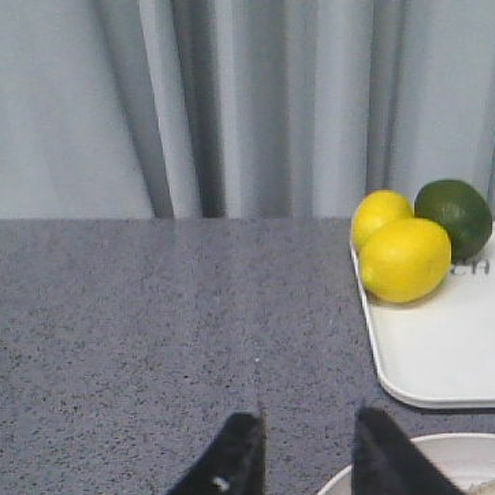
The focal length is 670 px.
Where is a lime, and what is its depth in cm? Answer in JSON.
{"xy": [450, 204], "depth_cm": 57.8}
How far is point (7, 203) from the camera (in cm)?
70.3
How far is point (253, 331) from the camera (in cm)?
51.6
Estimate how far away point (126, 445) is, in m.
0.410
